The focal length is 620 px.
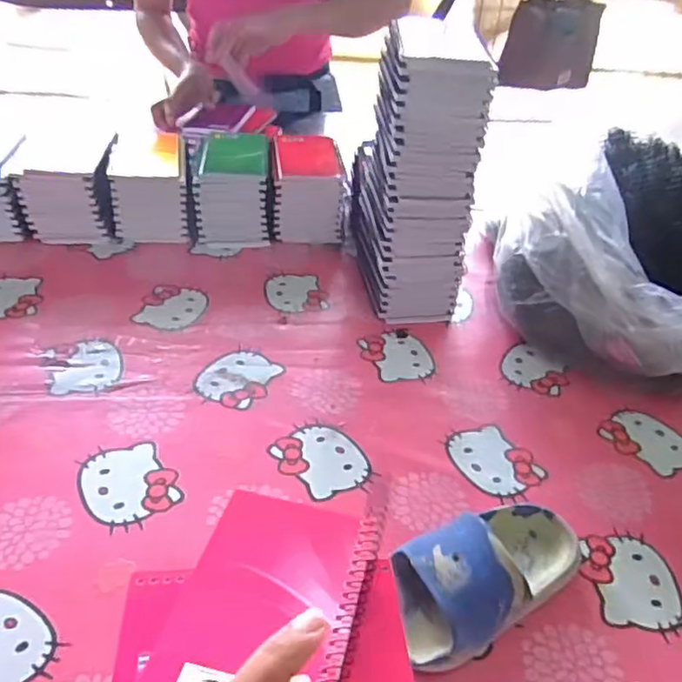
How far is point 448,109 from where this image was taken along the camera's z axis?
588mm

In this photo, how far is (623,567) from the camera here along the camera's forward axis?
49.3cm

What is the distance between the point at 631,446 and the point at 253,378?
1.224ft

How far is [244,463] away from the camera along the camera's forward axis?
21.31 inches

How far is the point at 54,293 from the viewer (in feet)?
2.301

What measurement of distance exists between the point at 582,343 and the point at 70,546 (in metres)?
0.510

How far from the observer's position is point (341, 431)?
0.581 m

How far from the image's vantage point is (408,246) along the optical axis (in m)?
0.664

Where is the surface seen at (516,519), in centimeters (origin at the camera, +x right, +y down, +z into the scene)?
(14.1, 14.4, 50.1)

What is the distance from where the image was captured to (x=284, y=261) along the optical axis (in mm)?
798

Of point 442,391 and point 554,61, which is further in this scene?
point 554,61

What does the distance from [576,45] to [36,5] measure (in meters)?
1.438

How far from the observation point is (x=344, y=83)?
130.3 centimetres

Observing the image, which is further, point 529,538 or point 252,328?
point 252,328

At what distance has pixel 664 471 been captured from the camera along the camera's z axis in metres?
0.576

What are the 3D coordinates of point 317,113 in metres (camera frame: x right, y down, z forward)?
(-0.046, -0.459, 1.257)

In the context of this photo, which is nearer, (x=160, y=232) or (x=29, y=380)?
(x=29, y=380)

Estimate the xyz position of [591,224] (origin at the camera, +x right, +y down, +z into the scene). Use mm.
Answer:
(235, -109, 585)

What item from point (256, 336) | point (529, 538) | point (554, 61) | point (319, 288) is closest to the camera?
point (529, 538)

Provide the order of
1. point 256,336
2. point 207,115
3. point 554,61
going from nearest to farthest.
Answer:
point 256,336 → point 207,115 → point 554,61

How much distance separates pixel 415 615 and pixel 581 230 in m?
0.378

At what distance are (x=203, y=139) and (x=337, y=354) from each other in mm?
383

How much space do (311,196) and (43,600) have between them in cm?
54.8
